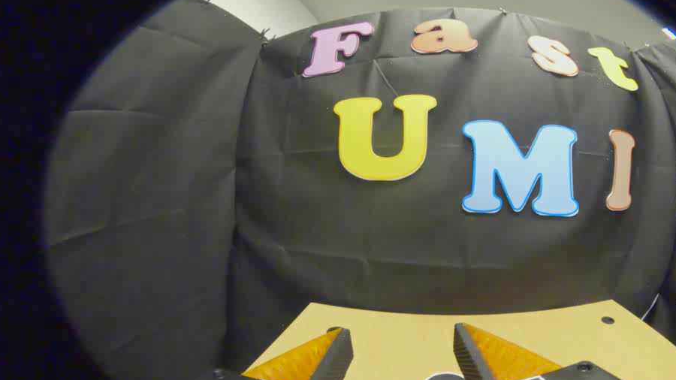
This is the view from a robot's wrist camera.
The picture puts the desk near (393, 350) at a depth of 0.474 meters.
Ranking the spot at pixel (354, 300) and the spot at pixel (286, 85) by depth, the farther comes out as the spot at pixel (286, 85).
From the camera's viewpoint, the farther of the spot at pixel (492, 376) and the spot at pixel (369, 260) is the spot at pixel (369, 260).
The spot at pixel (520, 268) has a depth from the camera of 0.557 meters.
The scene depth at the spot at pixel (529, 137) is 0.590 meters.
In this image, the depth of the spot at pixel (330, 263) is roughly 0.813 meters.
Taking depth into account, the desk near (393, 350) and the spot at pixel (369, 260) are 0.347 meters apart.
